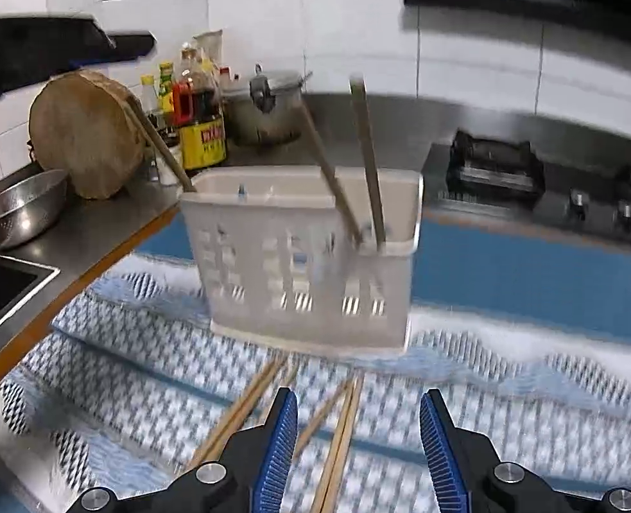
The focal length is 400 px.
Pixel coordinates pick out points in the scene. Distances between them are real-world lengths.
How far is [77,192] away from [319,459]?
88.0cm

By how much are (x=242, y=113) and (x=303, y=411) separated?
84.5 centimetres

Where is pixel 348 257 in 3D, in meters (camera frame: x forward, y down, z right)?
(0.289, 0.001, 0.024)

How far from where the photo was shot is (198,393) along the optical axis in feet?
1.022

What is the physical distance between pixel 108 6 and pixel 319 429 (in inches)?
39.72

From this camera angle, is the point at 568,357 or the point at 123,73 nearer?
the point at 568,357

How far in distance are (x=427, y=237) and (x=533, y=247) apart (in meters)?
0.136

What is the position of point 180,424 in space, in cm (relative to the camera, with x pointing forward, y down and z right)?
(28.6, 13.2, -11.3)

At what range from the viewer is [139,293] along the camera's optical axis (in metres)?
0.445

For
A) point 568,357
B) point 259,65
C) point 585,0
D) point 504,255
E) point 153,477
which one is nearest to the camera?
point 153,477

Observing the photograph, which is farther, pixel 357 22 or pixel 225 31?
pixel 225 31

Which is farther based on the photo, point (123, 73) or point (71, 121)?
point (123, 73)

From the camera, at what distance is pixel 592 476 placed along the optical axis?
0.198m

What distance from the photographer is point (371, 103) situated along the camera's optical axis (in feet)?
3.430

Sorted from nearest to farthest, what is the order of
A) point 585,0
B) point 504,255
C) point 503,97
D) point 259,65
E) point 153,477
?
1. point 153,477
2. point 504,255
3. point 585,0
4. point 503,97
5. point 259,65

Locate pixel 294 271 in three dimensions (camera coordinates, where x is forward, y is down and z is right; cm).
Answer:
(30.7, 1.2, -1.6)

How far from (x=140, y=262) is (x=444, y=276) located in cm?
39.3

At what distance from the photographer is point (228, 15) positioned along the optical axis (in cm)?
105.6

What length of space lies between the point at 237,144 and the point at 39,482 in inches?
37.01

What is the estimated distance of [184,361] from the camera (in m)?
0.343

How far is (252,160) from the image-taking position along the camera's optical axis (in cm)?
92.7

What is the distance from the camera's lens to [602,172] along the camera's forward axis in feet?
2.828

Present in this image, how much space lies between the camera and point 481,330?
34.7 centimetres
